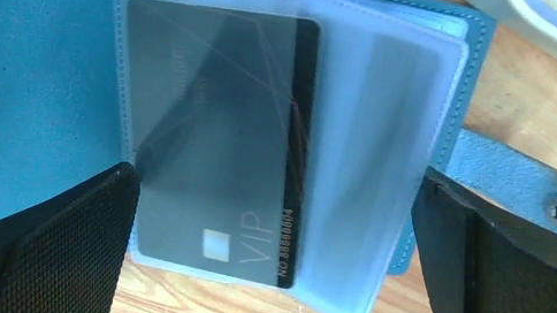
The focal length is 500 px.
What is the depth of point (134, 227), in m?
0.15
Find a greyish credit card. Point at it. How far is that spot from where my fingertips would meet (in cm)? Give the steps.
Where the fingertips would meet: at (273, 178), depth ≈ 14.9 cm
Greyish credit card: at (221, 63), depth ≈ 13.1 cm
Ahead = object depth − fingertip depth = 13.1 − 14.9 = -1.8 cm
Right of the fingertips ≈ -1.3 cm
Down from the fingertips ≈ -3.3 cm
Distance = √(ahead² + right² + down²) = √((-1.8)² + (-1.3)² + (-3.3)²) = 4.0 cm
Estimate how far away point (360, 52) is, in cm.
12.6
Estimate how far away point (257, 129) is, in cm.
13.6
